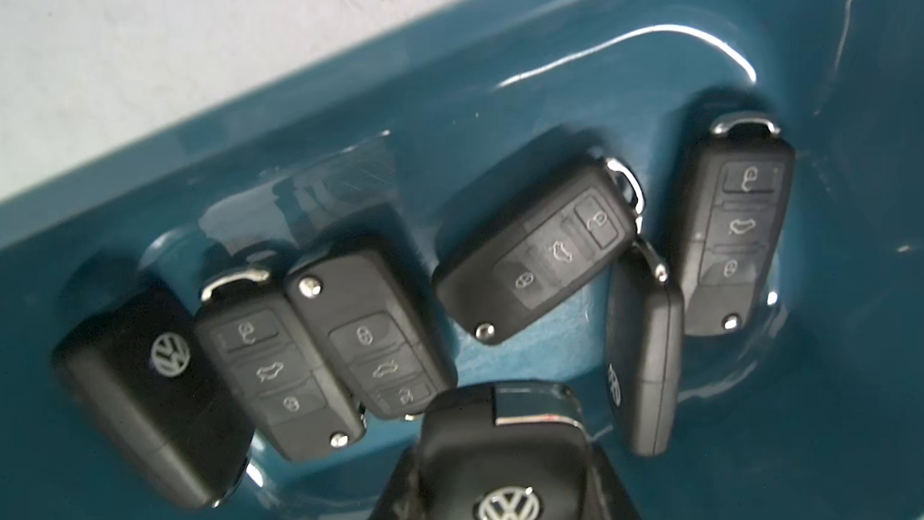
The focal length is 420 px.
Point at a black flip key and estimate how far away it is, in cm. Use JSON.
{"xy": [738, 174], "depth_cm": 11.2}
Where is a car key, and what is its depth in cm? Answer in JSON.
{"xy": [296, 399], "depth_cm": 12.5}
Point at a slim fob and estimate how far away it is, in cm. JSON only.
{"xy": [134, 368], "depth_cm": 11.0}
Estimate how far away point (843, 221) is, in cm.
11.7
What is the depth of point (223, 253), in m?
0.12
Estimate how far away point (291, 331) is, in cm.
11.8
